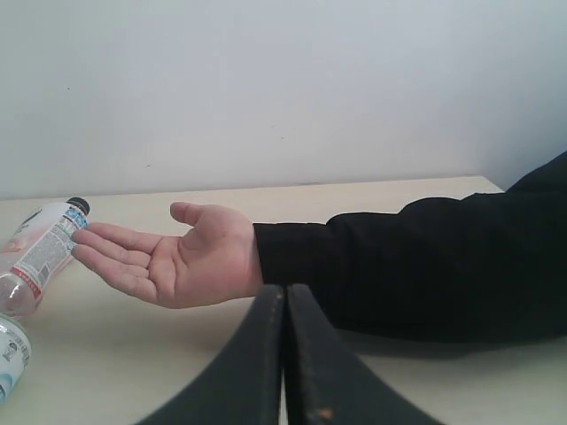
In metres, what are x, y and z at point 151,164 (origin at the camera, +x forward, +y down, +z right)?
(0.684, -0.049, -0.203)

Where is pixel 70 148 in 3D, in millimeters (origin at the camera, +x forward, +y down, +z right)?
(659, -71, -317)

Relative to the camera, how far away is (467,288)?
0.313 metres

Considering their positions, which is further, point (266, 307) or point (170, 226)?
point (170, 226)

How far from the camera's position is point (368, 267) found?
31.8cm

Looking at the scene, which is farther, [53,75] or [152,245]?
[53,75]

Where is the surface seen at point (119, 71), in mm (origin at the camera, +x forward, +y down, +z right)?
(608, -172, -226)

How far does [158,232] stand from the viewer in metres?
0.588

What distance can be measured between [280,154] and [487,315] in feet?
1.425

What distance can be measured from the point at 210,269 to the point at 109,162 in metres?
0.431

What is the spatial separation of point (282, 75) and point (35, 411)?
19.17 inches

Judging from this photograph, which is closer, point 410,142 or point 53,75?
point 53,75

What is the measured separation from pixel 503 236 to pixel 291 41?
0.407 meters

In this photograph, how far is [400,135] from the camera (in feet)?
2.295

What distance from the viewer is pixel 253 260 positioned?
32.0cm

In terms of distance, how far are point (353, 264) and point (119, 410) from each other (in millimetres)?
214

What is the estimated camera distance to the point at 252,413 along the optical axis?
0.063 meters

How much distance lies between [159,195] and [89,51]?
0.227 m

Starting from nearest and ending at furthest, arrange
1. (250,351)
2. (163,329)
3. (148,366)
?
1. (250,351)
2. (148,366)
3. (163,329)

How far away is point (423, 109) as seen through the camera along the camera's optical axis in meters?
0.681

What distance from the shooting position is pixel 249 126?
66.6 centimetres

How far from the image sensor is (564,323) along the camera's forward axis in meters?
0.333

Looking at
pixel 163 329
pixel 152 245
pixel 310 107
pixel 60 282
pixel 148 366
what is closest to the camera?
pixel 152 245
